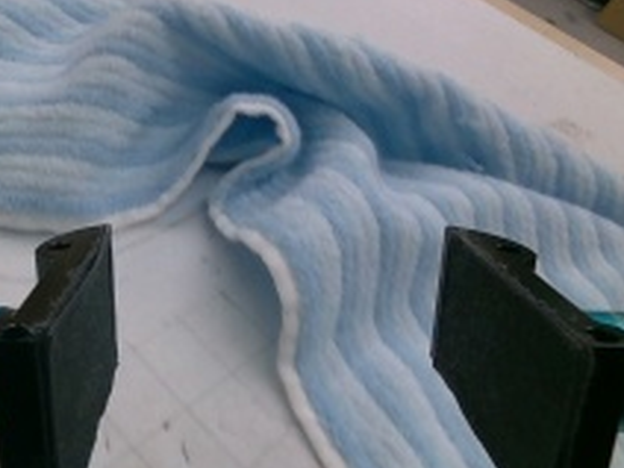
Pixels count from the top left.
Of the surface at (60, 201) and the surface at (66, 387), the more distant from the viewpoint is the surface at (60, 201).
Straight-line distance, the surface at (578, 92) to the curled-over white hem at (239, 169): 12.3 in.
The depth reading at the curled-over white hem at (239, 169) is 9.1 in.
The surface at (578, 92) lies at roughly 18.1 in from the camera.
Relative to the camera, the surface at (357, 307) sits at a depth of 8.4 in.
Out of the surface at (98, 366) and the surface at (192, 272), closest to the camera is the surface at (98, 366).
